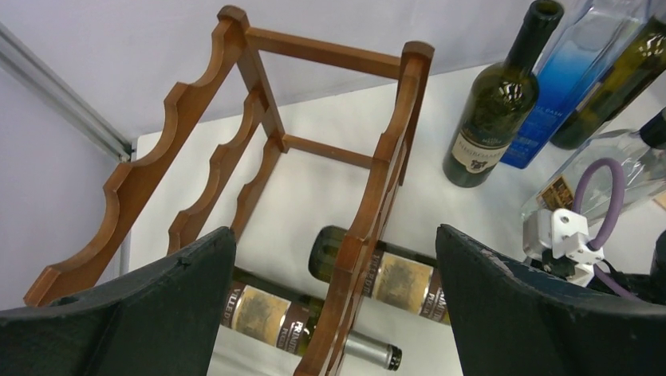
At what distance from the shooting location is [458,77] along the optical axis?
655mm

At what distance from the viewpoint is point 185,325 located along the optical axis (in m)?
0.100

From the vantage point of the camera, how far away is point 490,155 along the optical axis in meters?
0.459

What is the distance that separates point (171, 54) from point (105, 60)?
9.2 centimetres

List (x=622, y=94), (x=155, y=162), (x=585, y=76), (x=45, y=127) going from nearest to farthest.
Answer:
(x=155, y=162) < (x=585, y=76) < (x=622, y=94) < (x=45, y=127)

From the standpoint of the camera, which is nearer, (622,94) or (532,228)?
(532,228)

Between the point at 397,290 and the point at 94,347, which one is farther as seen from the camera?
the point at 397,290

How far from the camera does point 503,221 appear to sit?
0.519 metres

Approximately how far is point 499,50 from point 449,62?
0.336ft

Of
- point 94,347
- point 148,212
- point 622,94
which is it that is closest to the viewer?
point 94,347

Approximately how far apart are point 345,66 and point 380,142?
0.118m

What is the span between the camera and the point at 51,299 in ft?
0.851

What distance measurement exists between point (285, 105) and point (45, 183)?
0.386m

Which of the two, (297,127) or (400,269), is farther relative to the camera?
(297,127)

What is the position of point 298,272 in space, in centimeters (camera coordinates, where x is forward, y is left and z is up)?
(50.8, 5.0, -12.5)

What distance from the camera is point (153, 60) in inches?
20.78

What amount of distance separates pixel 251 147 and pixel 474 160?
0.372 meters

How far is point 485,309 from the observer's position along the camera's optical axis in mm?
98

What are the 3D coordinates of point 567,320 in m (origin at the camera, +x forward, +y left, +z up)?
(0.063, -0.044, -0.025)

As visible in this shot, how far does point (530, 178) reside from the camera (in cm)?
54.7

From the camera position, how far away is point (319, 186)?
57.2 centimetres

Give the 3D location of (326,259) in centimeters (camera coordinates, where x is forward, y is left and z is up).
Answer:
(43.0, 0.8, -8.9)

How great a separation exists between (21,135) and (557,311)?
598 millimetres
